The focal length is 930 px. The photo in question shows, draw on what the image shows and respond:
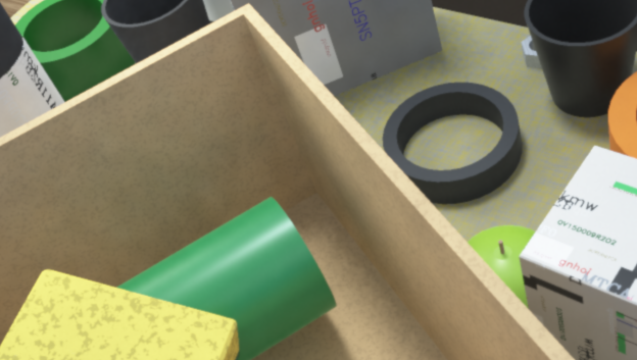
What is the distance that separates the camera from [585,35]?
0.670 m

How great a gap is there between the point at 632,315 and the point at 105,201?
33.0 cm

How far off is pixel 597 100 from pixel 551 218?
0.723 ft

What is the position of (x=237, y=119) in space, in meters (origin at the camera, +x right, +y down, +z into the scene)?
(-0.052, -0.039, 0.600)

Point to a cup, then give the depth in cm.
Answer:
[585, 19], 66.2 cm

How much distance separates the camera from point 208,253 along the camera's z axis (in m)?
0.528

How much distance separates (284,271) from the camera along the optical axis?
0.520 metres

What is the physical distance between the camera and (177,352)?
46.5 cm

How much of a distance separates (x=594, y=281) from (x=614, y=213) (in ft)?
0.133

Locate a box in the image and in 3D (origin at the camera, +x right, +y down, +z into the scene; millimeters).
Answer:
(625, 273), at (139, 43, 417)

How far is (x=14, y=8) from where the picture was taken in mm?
2236

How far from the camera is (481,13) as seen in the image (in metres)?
1.126

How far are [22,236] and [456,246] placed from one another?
0.978 ft

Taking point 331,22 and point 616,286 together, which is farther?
point 331,22

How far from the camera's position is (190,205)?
2.050 ft

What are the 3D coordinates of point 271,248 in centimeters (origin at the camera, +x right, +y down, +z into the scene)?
(-2.7, 3.8, 52.3)

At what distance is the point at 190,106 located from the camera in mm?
577
